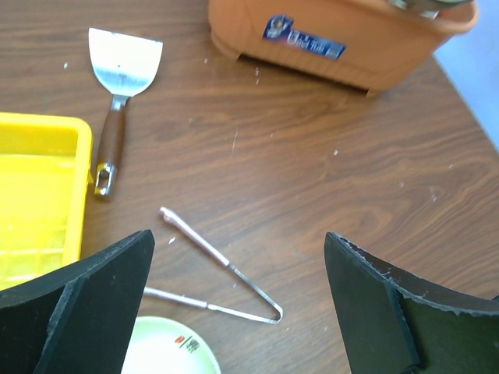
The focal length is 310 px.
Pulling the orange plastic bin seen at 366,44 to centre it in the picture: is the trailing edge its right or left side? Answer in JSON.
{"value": "right"}
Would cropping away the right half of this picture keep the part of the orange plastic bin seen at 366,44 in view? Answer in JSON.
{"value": "no"}
